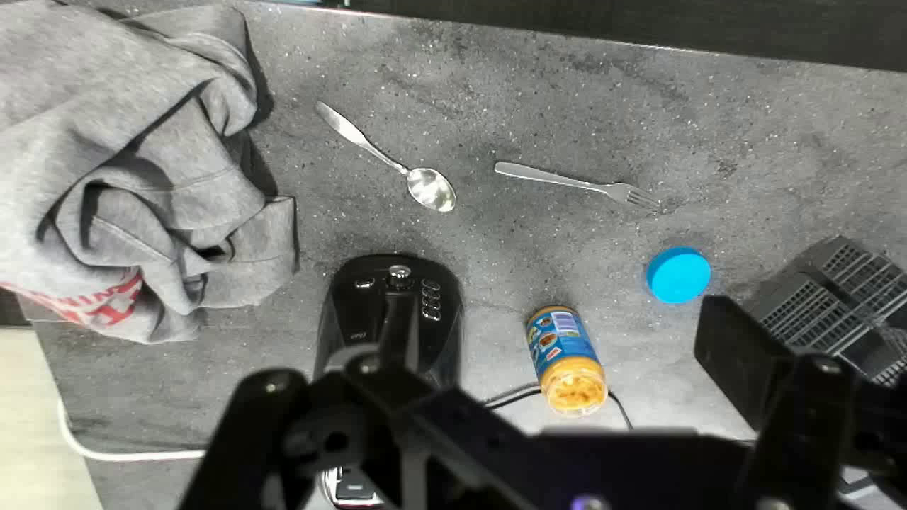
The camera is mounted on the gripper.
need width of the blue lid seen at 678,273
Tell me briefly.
About 2.8 inches.

